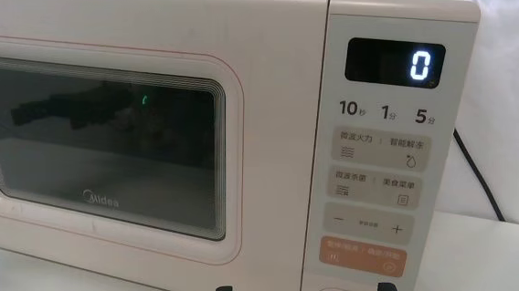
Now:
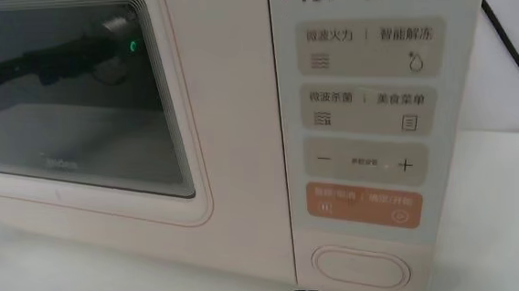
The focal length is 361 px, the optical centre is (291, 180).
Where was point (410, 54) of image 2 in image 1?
[408, 156]
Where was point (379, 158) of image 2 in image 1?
[379, 222]
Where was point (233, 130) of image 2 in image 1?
[271, 191]
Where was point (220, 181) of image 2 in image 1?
[251, 228]
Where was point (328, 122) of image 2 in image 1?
[346, 193]
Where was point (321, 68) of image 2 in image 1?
[347, 157]
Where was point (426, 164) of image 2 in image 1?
[411, 230]
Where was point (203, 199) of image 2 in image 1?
[232, 242]
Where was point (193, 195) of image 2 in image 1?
[221, 239]
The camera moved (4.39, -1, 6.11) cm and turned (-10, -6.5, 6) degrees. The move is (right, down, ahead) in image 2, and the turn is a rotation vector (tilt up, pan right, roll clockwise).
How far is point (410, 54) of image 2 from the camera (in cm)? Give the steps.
Match in image 1: (408, 156)
Lens distortion: small
Corrected for the turn = (408, 156) rotated by (10, 6.5, -6) degrees = (453, 73)
Parallax in x = 453 - 410 = 43 px
Pixels from centre = 453 - 291 = 162 px
Depth = (focal length * move right - pixels from centre * move ahead) / parallax = (361 * 4.39 - 162 * 6.11) / 43 = (1584.79 - 989.82) / 43 = 594.97 / 43 = 13.8 cm
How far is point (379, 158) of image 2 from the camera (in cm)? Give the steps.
Match in image 1: (379, 222)
Lens distortion: small
Corrected for the turn = (379, 222) rotated by (10, 6.5, -6) degrees = (424, 147)
Parallax in x = 424 - 379 = 45 px
Pixels from centre = 424 - 291 = 133 px
Depth = (focal length * move right - pixels from centre * move ahead) / parallax = (361 * 4.39 - 133 * 6.11) / 45 = (1584.79 - 812.63) / 45 = 772.16 / 45 = 17.2 cm
